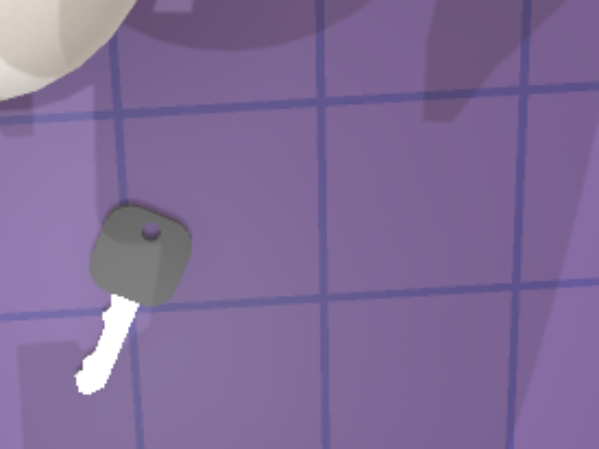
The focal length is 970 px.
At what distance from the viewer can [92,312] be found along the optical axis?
0.20 metres

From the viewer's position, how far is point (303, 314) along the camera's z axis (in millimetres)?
213

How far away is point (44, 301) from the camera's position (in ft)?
0.67

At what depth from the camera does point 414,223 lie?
21.3cm

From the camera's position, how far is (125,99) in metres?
0.20

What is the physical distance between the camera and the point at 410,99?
207 mm

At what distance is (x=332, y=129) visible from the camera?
0.21 meters

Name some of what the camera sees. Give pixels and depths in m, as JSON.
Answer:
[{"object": "key", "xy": [131, 280], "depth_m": 0.202}]
